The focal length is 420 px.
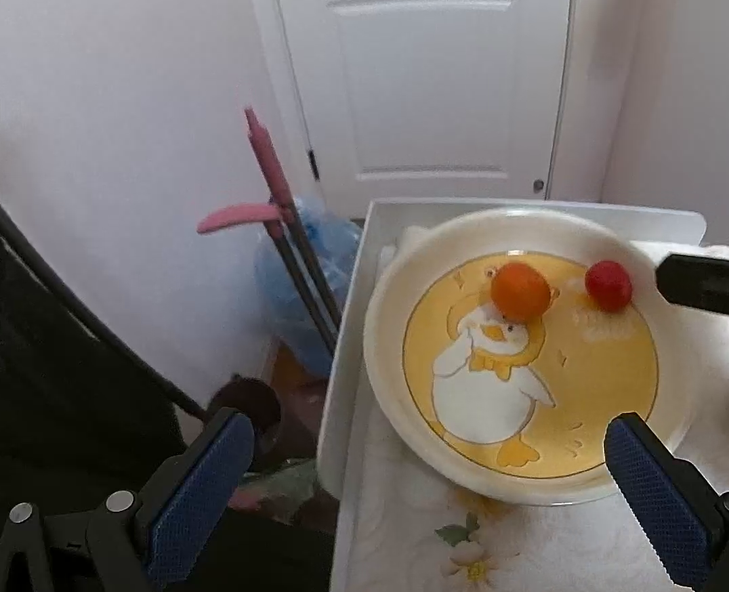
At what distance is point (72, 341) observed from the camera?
32.5 cm

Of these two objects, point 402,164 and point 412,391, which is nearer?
point 412,391

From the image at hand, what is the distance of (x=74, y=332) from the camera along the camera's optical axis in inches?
12.84

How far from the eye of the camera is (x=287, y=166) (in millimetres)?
1231

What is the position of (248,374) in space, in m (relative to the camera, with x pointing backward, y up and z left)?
(-1.026, -0.198, 0.300)

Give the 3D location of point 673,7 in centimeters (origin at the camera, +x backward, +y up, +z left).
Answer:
(-53.4, 62.2, -61.7)

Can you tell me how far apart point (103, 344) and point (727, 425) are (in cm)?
51.7

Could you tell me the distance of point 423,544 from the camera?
18.0cm

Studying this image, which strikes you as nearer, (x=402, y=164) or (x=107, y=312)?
(x=107, y=312)

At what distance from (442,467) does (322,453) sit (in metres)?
0.056

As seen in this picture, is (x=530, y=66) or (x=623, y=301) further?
(x=530, y=66)

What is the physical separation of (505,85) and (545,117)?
15.6cm

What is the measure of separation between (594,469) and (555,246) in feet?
0.502

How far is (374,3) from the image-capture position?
850 mm

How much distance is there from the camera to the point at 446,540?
0.589ft

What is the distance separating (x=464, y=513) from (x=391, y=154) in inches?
45.99

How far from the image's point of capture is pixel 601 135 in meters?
1.015

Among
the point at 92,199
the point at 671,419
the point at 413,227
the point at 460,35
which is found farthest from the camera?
the point at 460,35

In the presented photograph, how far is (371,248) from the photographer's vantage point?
0.909 ft

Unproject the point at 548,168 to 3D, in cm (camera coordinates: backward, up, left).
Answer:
(-115.1, 39.5, -55.4)

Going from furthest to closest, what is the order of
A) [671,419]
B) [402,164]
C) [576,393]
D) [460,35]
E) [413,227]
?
[402,164] > [460,35] > [413,227] > [576,393] > [671,419]

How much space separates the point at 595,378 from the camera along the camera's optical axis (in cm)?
21.3

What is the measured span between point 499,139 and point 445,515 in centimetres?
113.8
